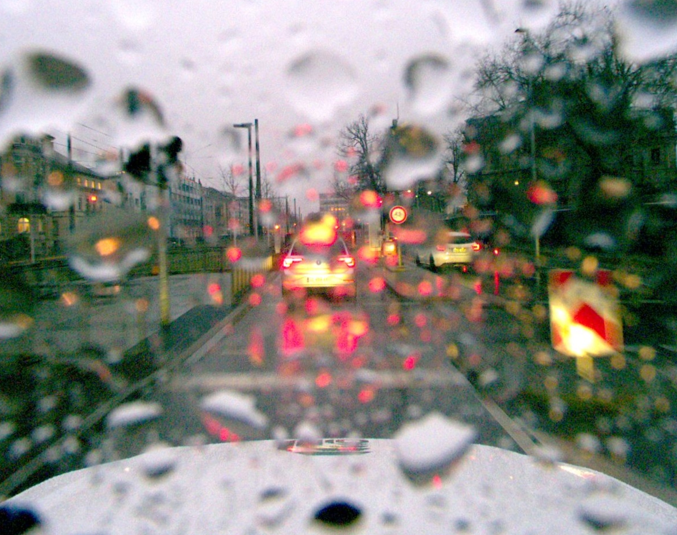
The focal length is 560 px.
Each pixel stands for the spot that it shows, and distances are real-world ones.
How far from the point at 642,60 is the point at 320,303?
7905 mm

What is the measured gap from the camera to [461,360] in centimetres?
557

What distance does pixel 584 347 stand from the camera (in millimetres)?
5289

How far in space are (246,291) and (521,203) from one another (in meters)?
9.37

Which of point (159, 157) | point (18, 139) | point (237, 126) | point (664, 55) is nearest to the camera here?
point (664, 55)

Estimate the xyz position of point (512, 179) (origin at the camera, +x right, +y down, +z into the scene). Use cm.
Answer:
(168, -85, 543)

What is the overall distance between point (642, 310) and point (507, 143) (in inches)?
75.9

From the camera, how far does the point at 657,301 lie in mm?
5157

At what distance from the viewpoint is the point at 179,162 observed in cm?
883

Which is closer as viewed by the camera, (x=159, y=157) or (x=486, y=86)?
(x=486, y=86)

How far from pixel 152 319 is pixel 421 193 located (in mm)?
11702

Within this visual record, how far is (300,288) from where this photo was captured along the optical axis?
11744 mm

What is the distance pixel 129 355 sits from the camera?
6571 millimetres

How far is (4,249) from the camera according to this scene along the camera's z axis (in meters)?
60.3

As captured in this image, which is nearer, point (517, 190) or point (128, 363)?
point (517, 190)

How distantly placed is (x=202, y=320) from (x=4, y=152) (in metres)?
68.8

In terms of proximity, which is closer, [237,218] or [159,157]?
[159,157]

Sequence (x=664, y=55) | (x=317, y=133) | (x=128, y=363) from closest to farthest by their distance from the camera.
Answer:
(x=664, y=55)
(x=128, y=363)
(x=317, y=133)

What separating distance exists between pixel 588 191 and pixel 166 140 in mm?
34342

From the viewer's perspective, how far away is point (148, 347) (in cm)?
695

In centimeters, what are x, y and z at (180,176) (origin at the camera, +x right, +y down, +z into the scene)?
(-257, -147, 882)

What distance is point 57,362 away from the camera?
255 inches

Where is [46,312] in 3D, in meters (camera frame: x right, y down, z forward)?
(-3.60, 0.54, 6.73)
